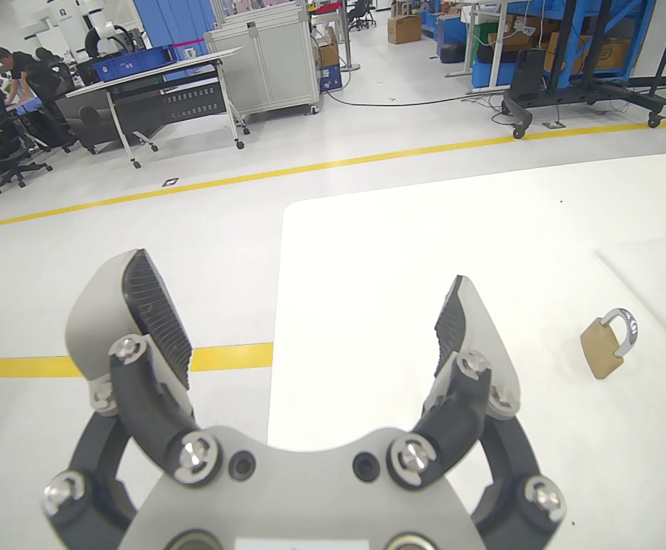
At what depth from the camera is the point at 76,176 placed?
9.038 ft

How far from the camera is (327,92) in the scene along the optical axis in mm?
3331

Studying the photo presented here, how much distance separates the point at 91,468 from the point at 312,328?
0.284m

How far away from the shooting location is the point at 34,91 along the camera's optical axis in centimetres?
281.0

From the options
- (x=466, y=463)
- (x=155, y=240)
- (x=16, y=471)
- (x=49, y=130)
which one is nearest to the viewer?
(x=466, y=463)

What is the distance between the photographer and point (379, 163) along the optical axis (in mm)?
2036

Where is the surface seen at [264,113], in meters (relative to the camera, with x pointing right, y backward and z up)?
(-0.751, -3.094, 1.779)

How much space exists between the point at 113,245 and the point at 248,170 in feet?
3.653

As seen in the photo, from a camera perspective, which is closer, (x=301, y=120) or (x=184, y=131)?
(x=301, y=120)

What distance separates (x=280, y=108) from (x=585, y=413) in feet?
11.749

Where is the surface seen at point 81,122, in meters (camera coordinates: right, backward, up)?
(-2.679, -2.735, 1.621)

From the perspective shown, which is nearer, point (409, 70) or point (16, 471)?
point (16, 471)

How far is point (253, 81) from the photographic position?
2704 millimetres

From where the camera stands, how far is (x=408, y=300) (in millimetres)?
353

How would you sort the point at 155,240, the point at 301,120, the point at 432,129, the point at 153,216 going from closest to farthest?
the point at 155,240
the point at 153,216
the point at 432,129
the point at 301,120

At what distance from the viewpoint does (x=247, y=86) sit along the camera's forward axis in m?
2.737

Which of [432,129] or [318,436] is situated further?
[432,129]

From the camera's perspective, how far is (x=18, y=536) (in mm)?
746

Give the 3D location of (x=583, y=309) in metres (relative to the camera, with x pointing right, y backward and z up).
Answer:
(0.261, -0.318, -0.036)

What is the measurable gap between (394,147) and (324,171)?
568 millimetres

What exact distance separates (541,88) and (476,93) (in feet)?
1.946

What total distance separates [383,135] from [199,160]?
1.631 m

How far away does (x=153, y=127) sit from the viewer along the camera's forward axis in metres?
2.623
